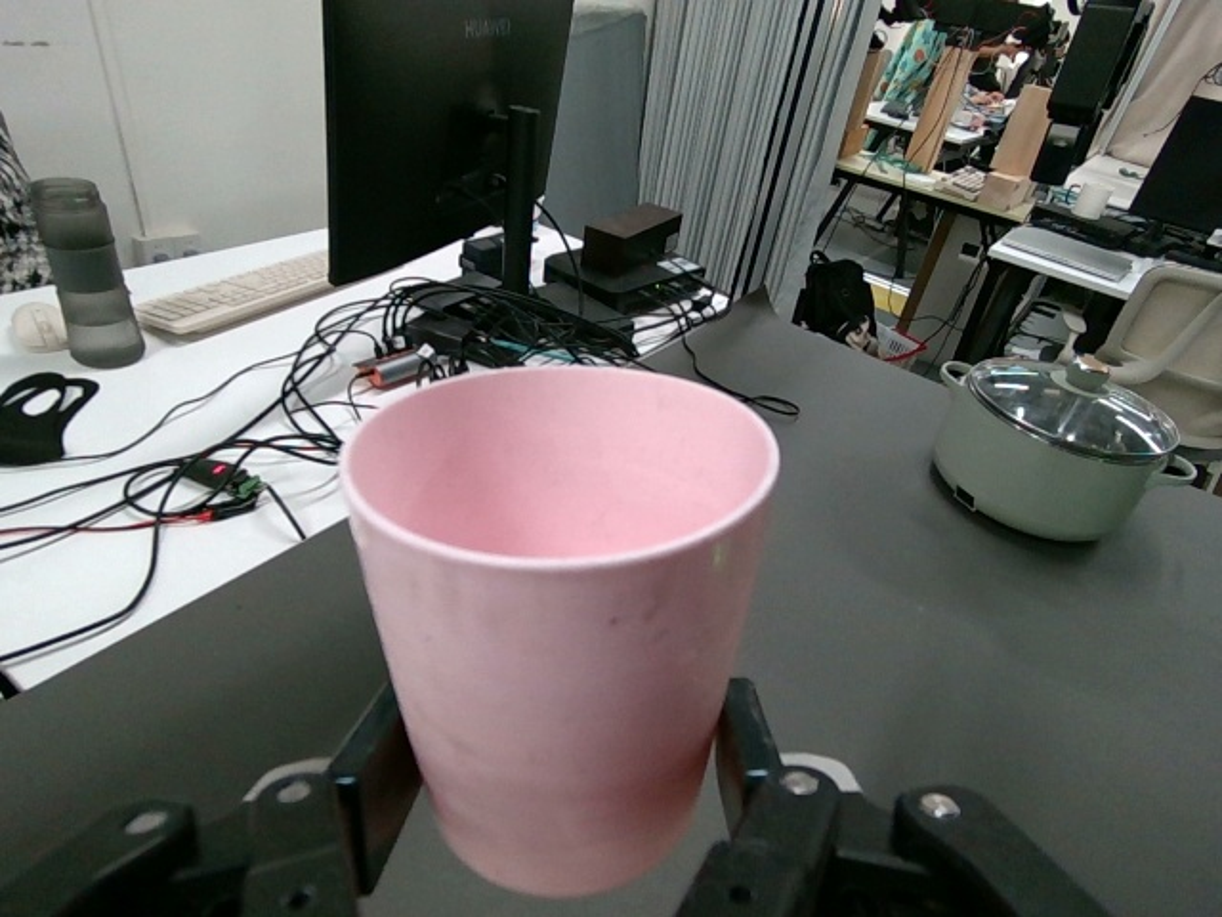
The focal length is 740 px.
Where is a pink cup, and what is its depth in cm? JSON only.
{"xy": [558, 520], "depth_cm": 16.5}
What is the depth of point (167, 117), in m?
2.02
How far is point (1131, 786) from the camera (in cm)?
62.6
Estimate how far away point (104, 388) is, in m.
0.88
